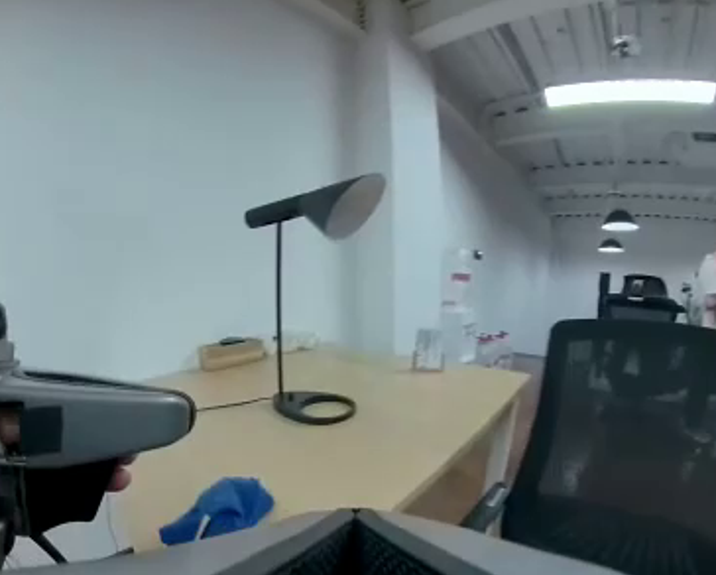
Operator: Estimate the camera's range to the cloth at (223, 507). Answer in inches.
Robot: The distance from the camera to the cloth at (223, 507) is 8.8 in.
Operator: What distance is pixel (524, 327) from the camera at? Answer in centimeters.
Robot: Pixel (524, 327) has a depth from the camera of 424.8 cm.
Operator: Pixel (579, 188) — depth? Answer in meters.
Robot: The range from the camera to pixel (579, 188) is 4.155 m.
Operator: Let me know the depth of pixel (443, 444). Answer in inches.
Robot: The depth of pixel (443, 444) is 18.1 in.
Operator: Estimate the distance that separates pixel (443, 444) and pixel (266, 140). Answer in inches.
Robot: In the real scene, pixel (443, 444) and pixel (266, 140) are separated by 56.8 in, point to point.
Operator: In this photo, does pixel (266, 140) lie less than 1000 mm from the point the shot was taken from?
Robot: no
